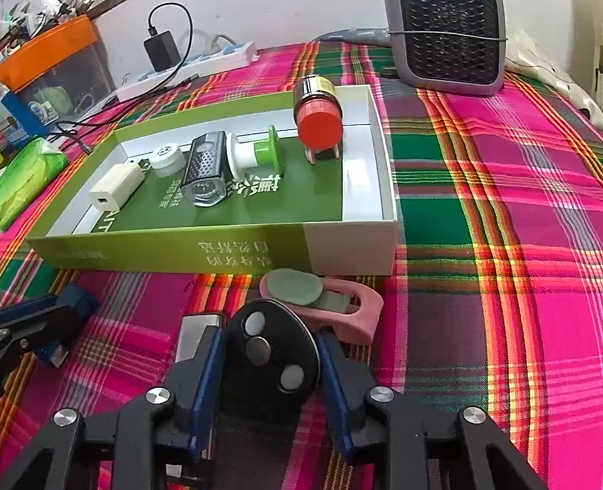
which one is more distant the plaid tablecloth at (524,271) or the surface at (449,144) surface at (449,144)
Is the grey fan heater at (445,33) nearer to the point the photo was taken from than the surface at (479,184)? no
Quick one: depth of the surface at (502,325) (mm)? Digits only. 116
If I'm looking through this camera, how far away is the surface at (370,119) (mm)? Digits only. 222
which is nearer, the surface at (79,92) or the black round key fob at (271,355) black round key fob at (271,355)
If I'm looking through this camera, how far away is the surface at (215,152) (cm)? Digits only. 19.8
